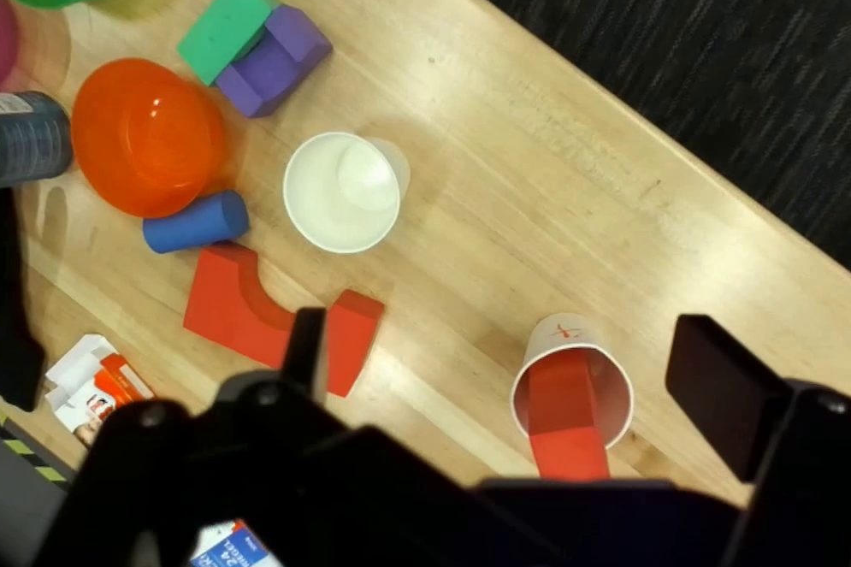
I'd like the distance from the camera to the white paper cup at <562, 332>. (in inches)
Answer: 16.9 inches.
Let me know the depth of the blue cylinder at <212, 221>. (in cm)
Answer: 48.6 centimetres.
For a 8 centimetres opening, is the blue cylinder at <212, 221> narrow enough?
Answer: Yes.
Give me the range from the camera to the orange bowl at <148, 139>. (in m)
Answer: 0.520 metres.
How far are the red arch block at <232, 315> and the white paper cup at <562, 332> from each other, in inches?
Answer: 10.1 inches.
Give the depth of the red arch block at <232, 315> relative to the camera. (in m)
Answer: 0.508 metres.
